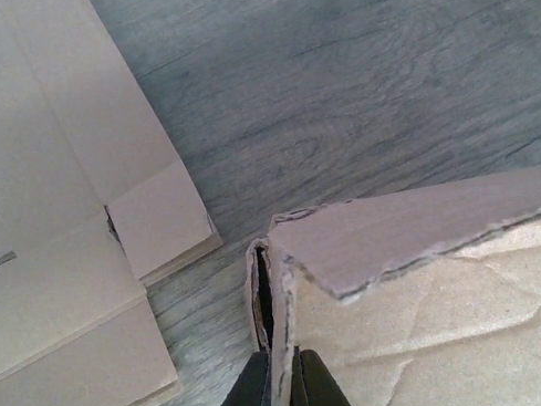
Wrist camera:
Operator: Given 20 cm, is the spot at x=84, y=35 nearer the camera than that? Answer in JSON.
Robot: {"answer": false}
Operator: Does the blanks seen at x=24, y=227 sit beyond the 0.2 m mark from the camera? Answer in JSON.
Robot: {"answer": true}
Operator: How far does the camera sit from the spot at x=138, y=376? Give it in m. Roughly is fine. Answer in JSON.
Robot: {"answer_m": 0.23}
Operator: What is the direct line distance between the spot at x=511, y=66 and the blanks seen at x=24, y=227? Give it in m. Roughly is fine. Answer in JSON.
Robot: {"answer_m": 0.37}
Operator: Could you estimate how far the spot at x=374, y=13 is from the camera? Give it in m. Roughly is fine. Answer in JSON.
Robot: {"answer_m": 0.34}
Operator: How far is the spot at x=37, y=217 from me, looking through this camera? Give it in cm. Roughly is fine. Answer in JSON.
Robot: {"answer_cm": 28}
